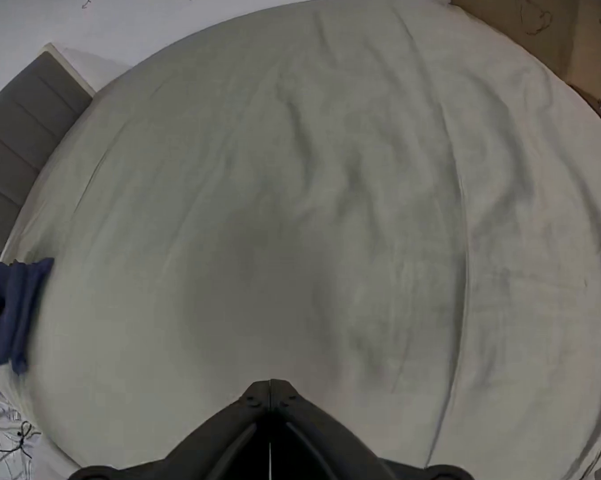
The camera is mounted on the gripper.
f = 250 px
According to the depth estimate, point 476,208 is 16.9cm from the camera.
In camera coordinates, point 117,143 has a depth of 34.7cm.
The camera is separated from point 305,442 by 5.8cm.
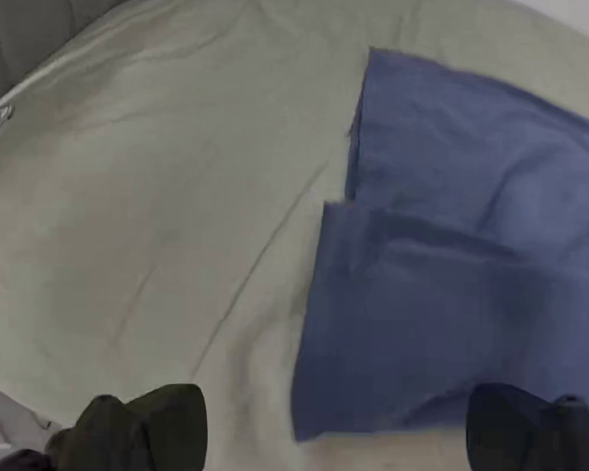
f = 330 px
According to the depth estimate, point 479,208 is 22.1cm from the camera.
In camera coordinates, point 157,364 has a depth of 15.8cm.
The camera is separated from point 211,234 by 20.4cm.
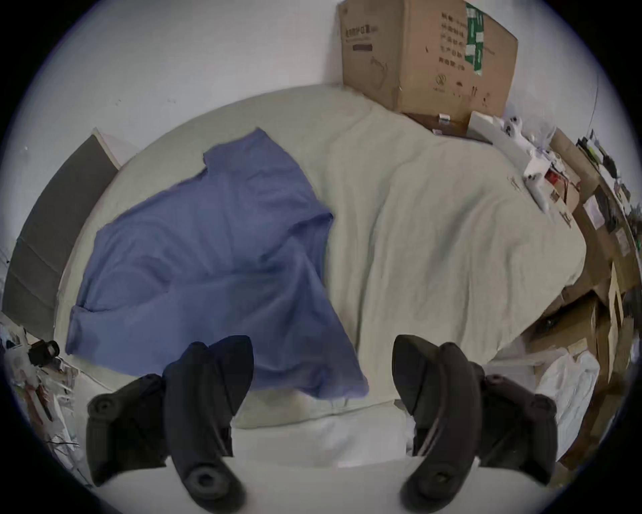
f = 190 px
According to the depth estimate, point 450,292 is 17.4cm from the camera.
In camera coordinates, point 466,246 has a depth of 19.9cm.
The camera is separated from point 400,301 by 17.6cm.
